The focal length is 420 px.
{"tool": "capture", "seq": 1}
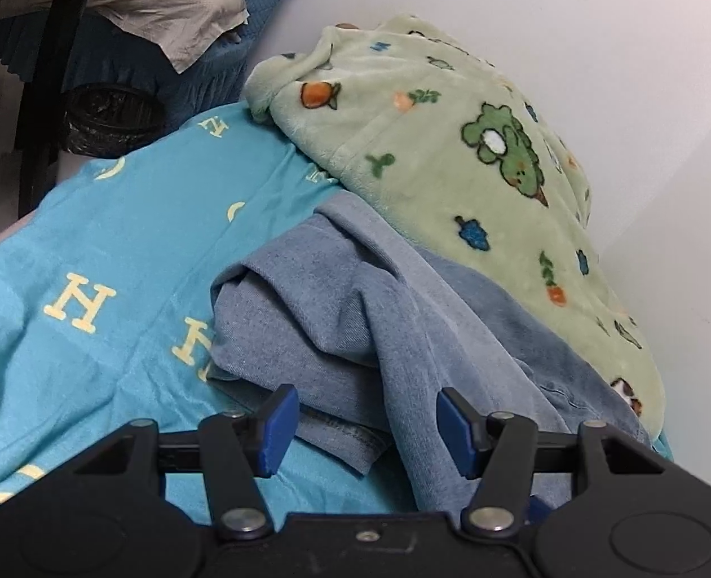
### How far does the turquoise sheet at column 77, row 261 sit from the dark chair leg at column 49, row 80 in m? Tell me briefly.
Around 0.488 metres, point to point.

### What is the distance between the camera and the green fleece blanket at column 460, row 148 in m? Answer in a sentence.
Its depth is about 0.580 metres.

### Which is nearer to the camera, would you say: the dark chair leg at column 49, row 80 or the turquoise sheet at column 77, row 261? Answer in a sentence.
The turquoise sheet is the nearer one.

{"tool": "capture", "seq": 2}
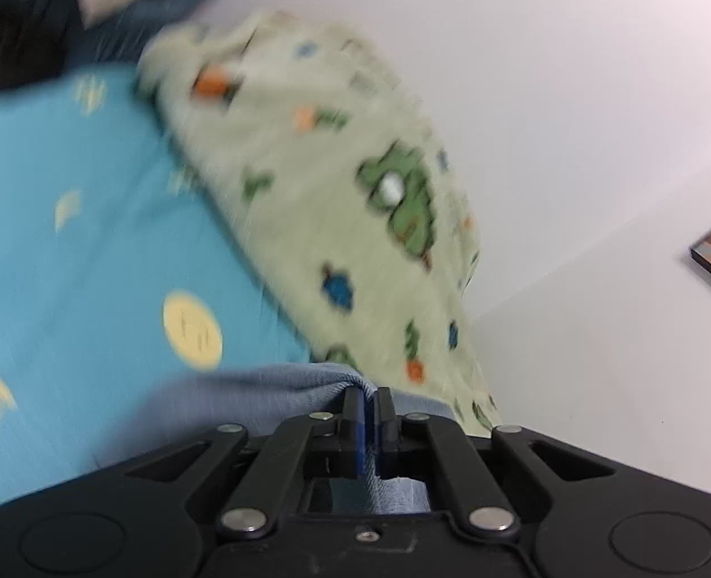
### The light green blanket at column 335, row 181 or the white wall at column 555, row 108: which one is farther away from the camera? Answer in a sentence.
The farther one is the white wall.

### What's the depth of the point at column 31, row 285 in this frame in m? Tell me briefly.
0.217 metres, roughly.

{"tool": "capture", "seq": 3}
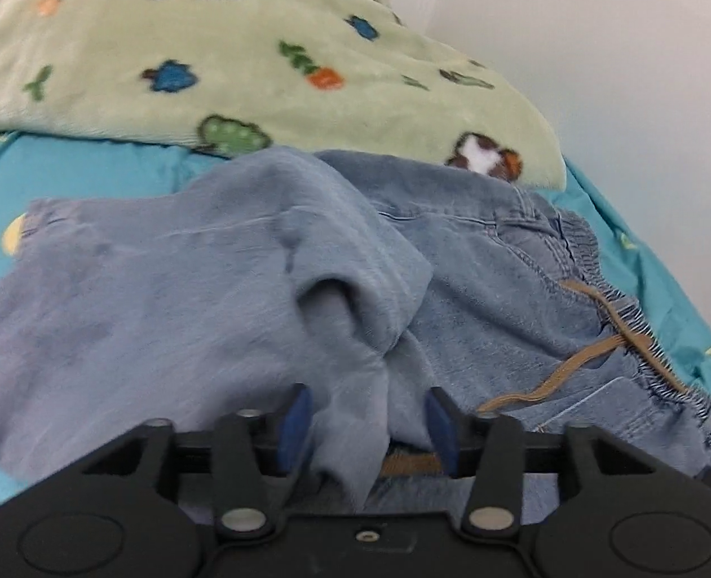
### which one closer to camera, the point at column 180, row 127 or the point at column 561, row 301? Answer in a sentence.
The point at column 561, row 301 is closest.

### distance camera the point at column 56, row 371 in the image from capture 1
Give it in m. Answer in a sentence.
The camera is 0.196 metres from the point at column 56, row 371 in the image from capture 1.

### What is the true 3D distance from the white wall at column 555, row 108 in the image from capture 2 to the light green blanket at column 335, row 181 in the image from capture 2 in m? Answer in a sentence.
My estimate is 0.806 metres.

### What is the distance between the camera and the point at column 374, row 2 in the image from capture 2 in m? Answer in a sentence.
It's about 0.853 metres away.

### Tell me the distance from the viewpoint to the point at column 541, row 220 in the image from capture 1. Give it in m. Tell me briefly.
About 0.607 metres from the camera.

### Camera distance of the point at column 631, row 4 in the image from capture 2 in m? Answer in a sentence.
I'd estimate 0.778 metres.

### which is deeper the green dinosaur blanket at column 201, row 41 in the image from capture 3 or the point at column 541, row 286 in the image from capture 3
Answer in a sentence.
It would be the green dinosaur blanket at column 201, row 41 in the image from capture 3.

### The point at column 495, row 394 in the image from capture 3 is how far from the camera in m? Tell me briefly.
Around 0.251 metres.

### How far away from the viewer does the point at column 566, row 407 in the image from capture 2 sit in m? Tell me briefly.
Maybe 0.854 metres.

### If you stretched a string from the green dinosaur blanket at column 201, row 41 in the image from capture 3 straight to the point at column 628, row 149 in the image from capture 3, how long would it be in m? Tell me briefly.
Looks like 0.618 metres.

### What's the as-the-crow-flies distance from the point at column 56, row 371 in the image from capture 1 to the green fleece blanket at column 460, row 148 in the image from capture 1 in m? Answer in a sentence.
That's roughly 0.566 metres.

